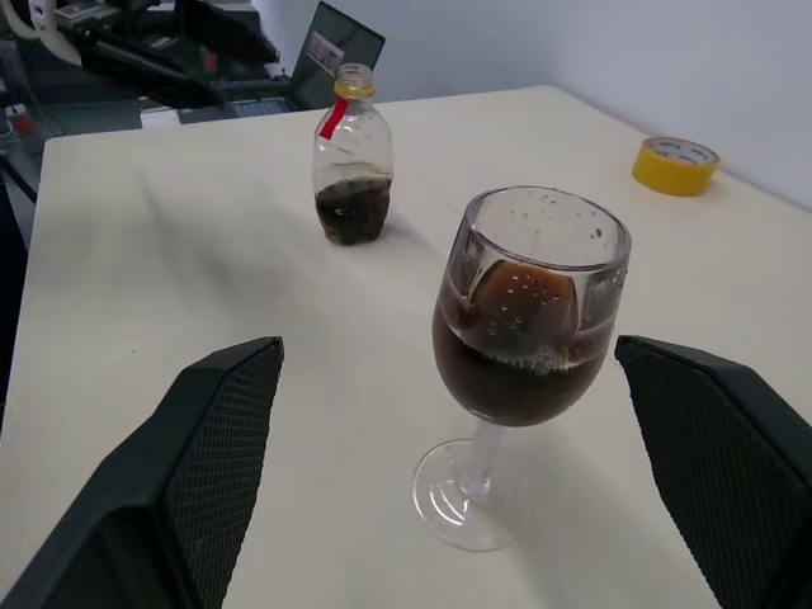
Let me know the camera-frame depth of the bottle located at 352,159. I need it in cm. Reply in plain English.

Measured from the camera, the bottle located at 352,159 is 41.6 centimetres away.

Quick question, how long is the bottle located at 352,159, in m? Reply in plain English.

The physical length of the bottle located at 352,159 comes to roughly 0.155 metres.

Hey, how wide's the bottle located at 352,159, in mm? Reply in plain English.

A grasp on the bottle located at 352,159 requires a jaw opening of about 70 millimetres.

